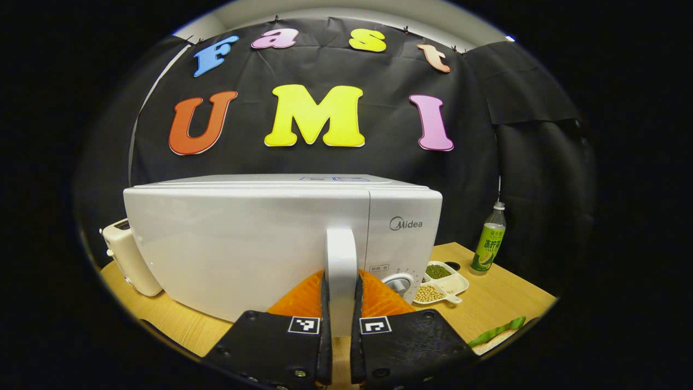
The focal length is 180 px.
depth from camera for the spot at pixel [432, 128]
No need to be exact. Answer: approx. 569 mm
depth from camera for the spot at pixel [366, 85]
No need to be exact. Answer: approx. 540 mm
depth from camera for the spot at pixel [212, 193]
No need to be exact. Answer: approx. 109 mm
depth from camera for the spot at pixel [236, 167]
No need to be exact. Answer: approx. 482 mm
